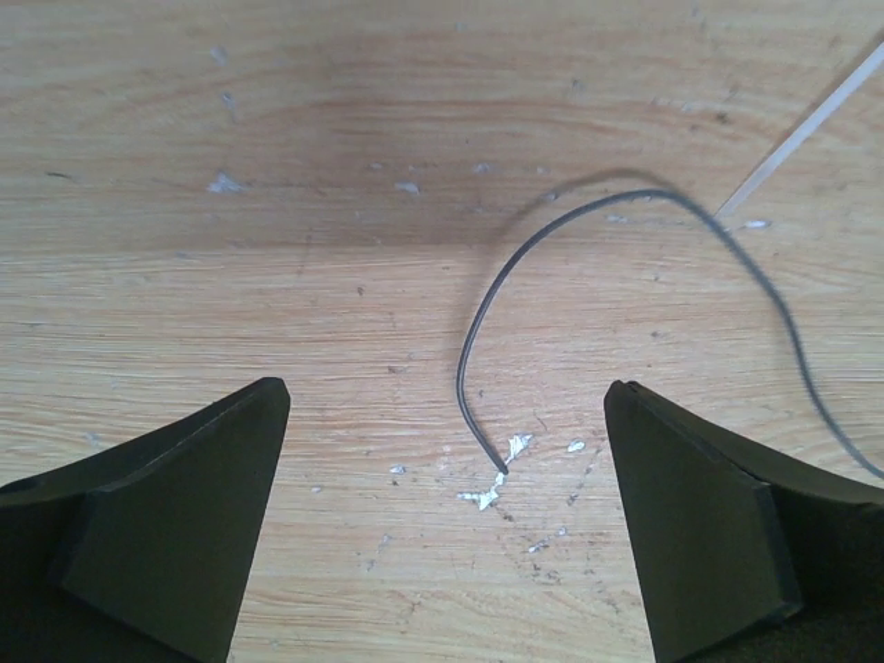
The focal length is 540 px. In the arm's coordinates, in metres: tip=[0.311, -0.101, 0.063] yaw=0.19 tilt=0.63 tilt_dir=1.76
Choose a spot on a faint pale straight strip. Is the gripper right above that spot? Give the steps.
Faint pale straight strip: at (851, 83)
Where the gripper would land: (423, 337)
Error right in the image ≈ 0.152 m
Error up in the image ≈ 0.093 m
Image right, in the arm's axes = (cos(yaw), sin(yaw)) = (cos(0.19), sin(0.19)) = (0.982, 0.189)
Image up, in the arm's axes = (-sin(yaw), cos(yaw)) = (-0.189, 0.982)
Move = error right * image right + error up * image up = 0.152 * (0.982, 0.189) + 0.093 * (-0.189, 0.982) = (0.132, 0.120) m
Goal = tip + move = (0.311, -0.101) + (0.132, 0.120) = (0.443, 0.019) m
Length of the move = sqrt(0.132^2 + 0.120^2) = 0.178 m
Lined up (within 0.02 m)? 0.178 >= 0.02, so no
